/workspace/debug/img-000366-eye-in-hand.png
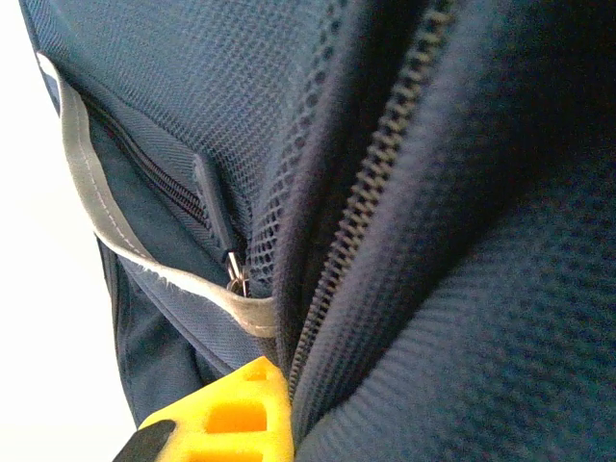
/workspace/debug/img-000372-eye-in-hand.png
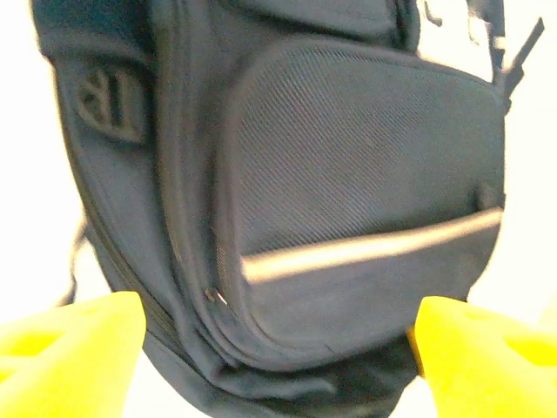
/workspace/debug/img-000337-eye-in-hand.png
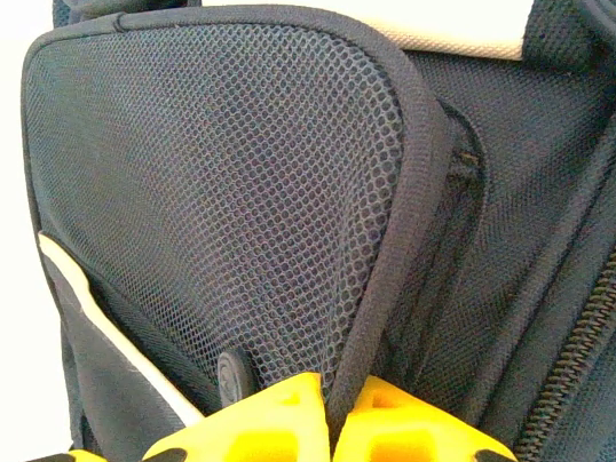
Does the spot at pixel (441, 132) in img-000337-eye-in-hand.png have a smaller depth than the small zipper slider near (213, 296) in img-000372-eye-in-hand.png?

Yep

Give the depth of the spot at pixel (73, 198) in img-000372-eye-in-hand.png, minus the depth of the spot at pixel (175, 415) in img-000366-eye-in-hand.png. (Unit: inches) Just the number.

4.9

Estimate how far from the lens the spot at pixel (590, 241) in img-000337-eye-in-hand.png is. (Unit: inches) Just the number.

3.5

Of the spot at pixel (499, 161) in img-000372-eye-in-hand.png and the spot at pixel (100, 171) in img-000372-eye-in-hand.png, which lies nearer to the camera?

spot at pixel (100, 171) in img-000372-eye-in-hand.png

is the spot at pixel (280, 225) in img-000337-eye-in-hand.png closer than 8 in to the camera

Yep

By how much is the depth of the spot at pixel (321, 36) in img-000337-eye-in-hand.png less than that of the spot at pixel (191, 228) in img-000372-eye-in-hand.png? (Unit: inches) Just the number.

2.6

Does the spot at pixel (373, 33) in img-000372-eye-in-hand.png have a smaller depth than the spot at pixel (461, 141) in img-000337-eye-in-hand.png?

Nope

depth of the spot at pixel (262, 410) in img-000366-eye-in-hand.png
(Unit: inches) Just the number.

2.8

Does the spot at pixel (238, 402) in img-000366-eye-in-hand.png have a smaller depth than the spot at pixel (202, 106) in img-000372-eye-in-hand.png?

Yep

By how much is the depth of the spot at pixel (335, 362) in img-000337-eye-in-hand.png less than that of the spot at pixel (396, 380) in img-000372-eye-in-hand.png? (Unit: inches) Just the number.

6.7

